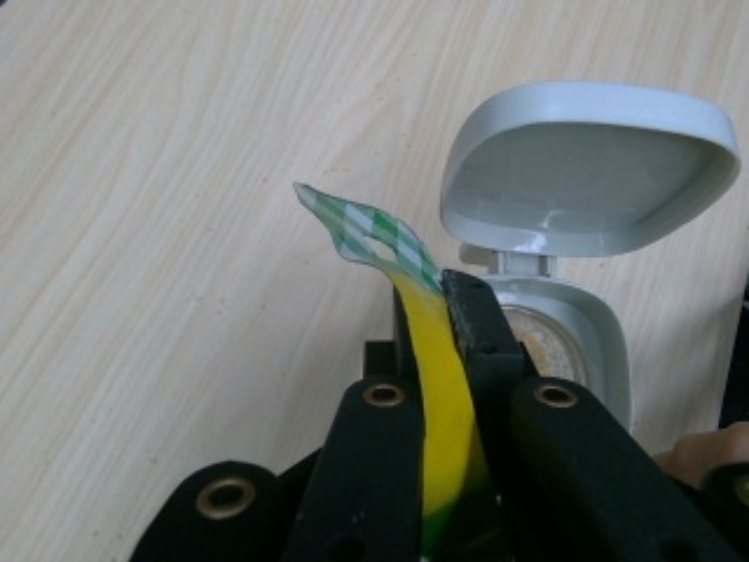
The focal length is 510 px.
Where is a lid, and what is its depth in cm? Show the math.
Location: (591, 162)
Edges: (448, 169), (736, 169)
Apparent span = 736 - 448 = 288 px
True span ≈ 7.2 cm
Depth = focal length · true span / apparent span = 510 · 7.2 / 288 = 12.8 cm
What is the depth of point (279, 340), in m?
0.274
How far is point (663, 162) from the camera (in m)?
0.137
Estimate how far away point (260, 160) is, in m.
0.302
